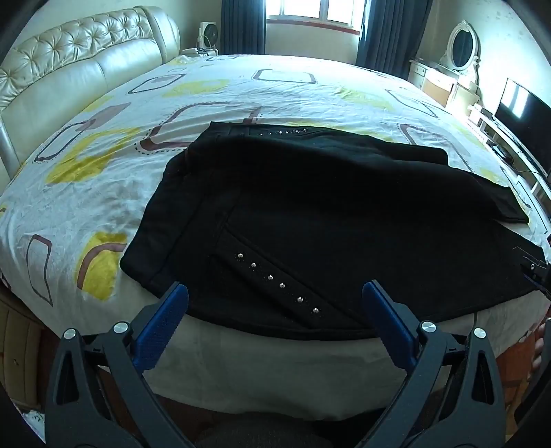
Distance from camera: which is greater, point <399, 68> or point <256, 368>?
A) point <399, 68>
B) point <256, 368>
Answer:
A)
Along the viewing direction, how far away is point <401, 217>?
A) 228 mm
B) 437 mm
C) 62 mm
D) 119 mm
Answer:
A)
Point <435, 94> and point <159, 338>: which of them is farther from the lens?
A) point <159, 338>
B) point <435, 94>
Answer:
B)
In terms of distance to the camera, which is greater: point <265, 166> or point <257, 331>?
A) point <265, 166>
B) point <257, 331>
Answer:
A)
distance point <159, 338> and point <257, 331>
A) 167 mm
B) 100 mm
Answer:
B)
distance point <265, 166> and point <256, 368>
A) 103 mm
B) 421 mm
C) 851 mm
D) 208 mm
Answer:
D)
